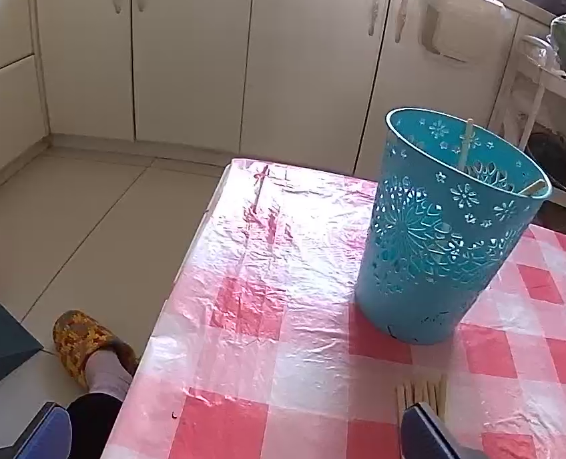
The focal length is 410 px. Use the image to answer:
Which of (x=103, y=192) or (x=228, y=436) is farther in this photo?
(x=103, y=192)

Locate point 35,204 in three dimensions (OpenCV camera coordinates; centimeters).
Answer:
(-75.2, -10.2, 110.1)

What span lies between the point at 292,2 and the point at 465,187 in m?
0.988

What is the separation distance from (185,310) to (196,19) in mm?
1034

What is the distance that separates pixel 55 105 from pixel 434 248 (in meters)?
1.429

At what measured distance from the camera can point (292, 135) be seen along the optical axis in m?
1.252

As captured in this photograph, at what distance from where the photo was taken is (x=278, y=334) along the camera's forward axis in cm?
30.3

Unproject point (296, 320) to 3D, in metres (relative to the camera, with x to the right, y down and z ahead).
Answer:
(0.011, 0.071, 0.319)

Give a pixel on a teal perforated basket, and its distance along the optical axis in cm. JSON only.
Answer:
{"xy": [444, 232], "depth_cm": 25.0}

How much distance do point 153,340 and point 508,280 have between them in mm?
374

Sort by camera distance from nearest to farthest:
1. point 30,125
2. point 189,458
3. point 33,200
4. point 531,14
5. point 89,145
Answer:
point 189,458 → point 531,14 → point 33,200 → point 30,125 → point 89,145

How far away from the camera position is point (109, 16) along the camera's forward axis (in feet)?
3.509

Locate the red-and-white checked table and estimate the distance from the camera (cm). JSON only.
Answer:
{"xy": [277, 445], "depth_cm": 22.9}

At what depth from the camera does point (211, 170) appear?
1.360m

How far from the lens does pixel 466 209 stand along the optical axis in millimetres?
234

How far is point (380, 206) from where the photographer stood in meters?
0.294

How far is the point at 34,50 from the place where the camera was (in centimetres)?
112.9

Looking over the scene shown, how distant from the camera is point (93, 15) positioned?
3.500 ft
